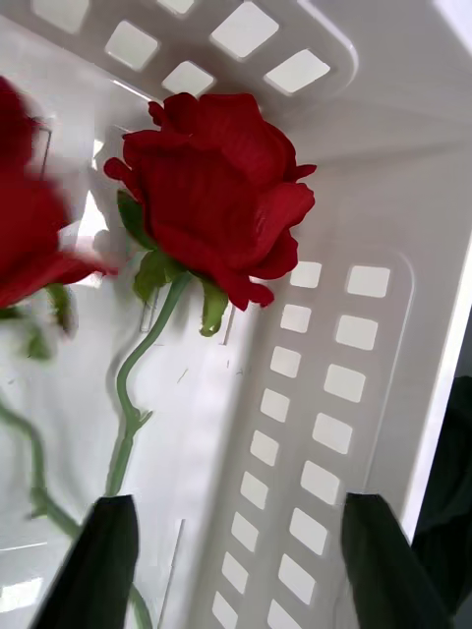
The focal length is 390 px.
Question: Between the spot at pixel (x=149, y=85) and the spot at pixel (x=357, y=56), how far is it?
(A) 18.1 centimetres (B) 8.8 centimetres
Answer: (B)

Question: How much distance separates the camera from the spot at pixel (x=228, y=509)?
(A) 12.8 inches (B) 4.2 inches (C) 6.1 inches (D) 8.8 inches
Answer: (D)

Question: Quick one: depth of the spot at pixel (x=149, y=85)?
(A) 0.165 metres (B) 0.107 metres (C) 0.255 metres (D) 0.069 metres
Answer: (A)

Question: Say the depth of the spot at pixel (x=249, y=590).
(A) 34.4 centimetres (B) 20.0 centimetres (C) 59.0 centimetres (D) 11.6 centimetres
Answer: (B)

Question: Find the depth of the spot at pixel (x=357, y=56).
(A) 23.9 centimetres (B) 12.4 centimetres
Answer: (B)

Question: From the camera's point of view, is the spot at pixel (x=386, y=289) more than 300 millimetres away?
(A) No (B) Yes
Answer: (A)

